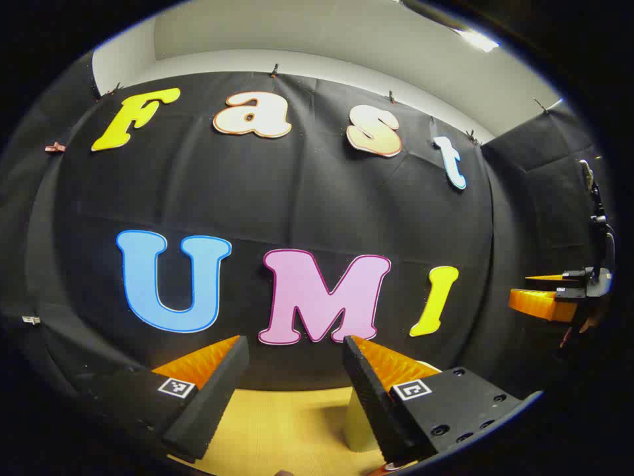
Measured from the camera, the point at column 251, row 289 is 18 in away.
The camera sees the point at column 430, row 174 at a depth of 22 in.
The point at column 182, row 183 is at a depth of 17 in.
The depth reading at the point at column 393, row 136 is 22 in.
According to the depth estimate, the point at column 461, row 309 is 24 in from the camera.
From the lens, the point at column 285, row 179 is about 19 in away.
